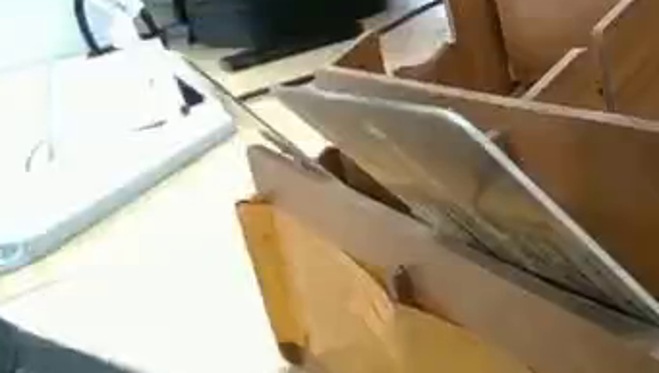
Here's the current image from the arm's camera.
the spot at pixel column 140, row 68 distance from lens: 59.6 cm
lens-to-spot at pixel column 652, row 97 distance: 17.1 cm
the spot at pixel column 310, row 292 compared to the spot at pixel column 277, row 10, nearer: The spot at pixel column 310, row 292
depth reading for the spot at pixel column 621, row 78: 16.7 cm
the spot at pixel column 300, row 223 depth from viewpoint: 24.4 cm
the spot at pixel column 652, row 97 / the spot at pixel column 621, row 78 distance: 1.0 cm
